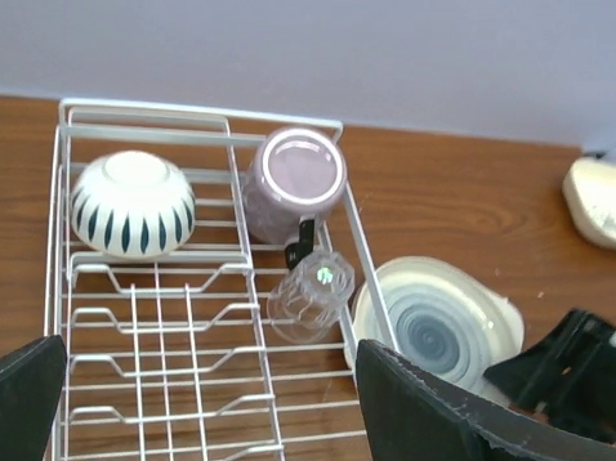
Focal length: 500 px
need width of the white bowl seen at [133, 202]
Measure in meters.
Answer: 0.104 meters
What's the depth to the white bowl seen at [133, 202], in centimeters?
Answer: 40.6 centimeters
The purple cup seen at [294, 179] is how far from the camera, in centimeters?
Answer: 42.8 centimeters
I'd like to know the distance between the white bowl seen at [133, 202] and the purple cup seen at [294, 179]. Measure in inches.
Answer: 5.4 inches
